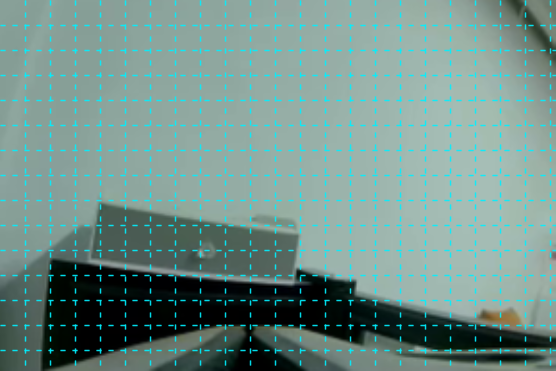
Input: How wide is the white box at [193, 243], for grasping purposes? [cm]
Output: 5.8 cm
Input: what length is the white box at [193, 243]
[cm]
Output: 23.8 cm
